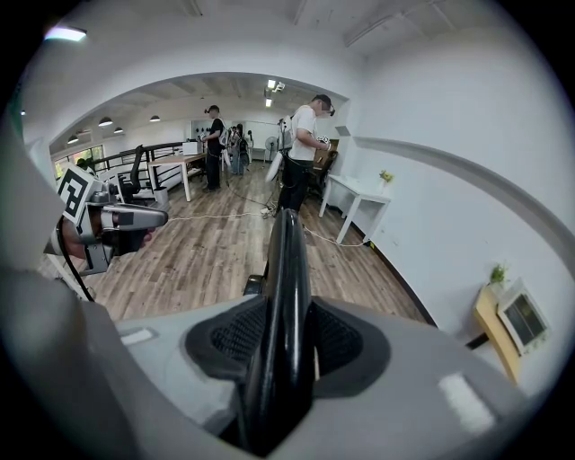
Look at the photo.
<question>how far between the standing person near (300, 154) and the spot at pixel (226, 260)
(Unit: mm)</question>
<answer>~1394 mm</answer>
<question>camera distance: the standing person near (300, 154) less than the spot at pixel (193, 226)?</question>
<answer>yes</answer>
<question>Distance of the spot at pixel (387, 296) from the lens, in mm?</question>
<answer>~1195 mm</answer>
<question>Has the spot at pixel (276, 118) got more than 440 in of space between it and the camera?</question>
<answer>no</answer>
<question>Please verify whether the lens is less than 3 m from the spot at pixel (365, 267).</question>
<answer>yes</answer>
